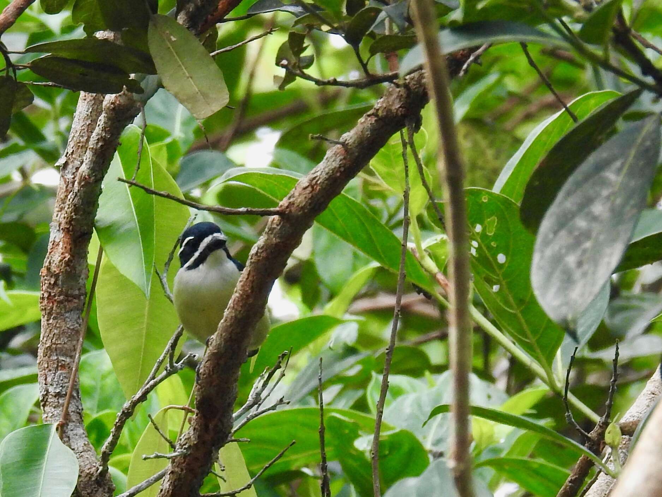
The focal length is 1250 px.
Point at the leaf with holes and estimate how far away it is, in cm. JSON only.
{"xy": [508, 273], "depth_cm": 72.5}
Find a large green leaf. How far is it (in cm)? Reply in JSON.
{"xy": [339, 220], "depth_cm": 77.5}
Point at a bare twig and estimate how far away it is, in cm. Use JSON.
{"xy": [80, 345], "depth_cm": 70.5}
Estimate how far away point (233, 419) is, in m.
0.69
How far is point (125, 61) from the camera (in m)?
0.64
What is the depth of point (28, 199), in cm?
109.6
